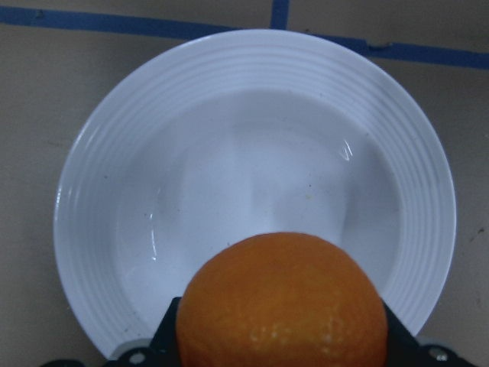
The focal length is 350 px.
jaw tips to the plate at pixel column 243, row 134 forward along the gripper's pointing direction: 3.8 cm
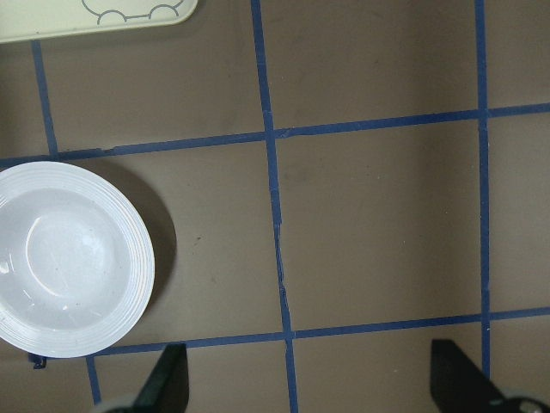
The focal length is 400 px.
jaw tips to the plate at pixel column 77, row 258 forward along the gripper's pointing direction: 30.3 cm
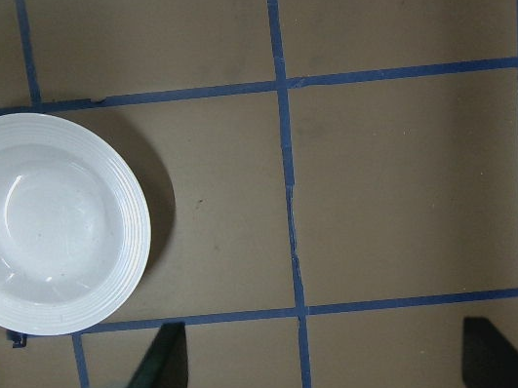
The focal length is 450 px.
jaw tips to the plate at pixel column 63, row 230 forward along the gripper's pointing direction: 30.4 cm
